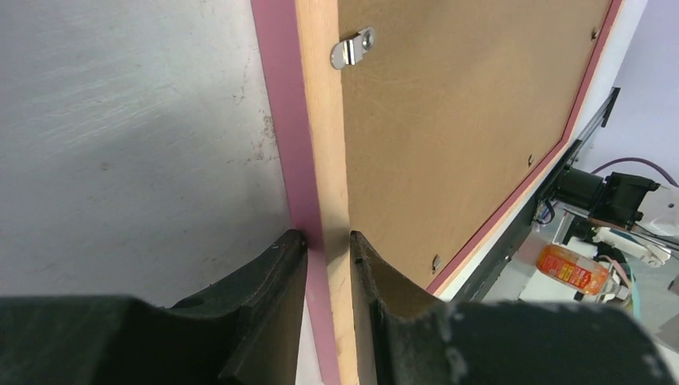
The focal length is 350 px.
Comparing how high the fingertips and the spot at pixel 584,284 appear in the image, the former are higher.
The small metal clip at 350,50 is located 0.07 meters from the end effector's fingertips.
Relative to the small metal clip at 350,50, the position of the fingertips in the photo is lower.
